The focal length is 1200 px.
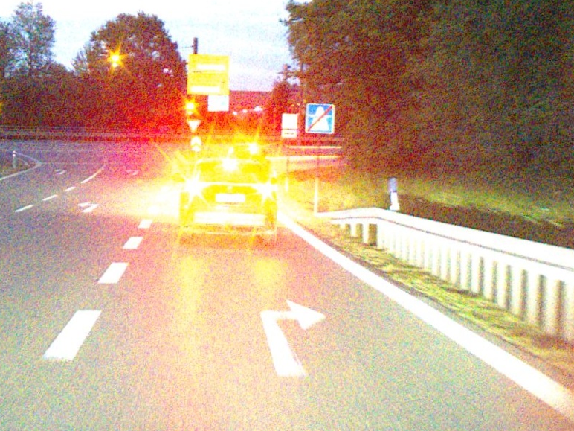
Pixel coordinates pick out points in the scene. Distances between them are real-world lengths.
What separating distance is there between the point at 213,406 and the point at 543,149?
15.4 metres

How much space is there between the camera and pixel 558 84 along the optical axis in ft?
67.7

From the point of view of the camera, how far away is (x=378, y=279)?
16854mm

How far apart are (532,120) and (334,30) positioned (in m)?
18.9

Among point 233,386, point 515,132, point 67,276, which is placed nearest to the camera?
point 233,386

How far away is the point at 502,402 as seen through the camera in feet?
26.1

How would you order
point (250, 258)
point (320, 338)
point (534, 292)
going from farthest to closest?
point (250, 258) > point (534, 292) > point (320, 338)

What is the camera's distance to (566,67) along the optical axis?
800 inches

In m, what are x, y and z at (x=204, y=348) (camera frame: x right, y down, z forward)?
(-0.70, 1.07, 10.21)

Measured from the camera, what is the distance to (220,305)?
13314 mm

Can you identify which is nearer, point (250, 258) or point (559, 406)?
point (559, 406)

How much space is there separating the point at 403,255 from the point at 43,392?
13.6 meters

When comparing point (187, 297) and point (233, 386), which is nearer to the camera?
point (233, 386)

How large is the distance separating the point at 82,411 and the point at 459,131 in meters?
23.5

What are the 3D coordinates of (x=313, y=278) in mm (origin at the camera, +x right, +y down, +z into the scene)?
(369, 838, 17057)

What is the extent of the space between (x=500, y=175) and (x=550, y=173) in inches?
231

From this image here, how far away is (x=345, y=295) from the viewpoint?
14.6 metres

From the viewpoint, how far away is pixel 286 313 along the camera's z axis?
1273cm

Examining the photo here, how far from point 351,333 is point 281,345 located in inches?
45.5

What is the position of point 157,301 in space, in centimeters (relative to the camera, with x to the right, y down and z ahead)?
(-146, 92, 1362)

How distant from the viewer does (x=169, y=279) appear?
16084mm

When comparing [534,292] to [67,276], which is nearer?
[534,292]

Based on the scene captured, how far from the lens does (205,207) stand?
2149 cm
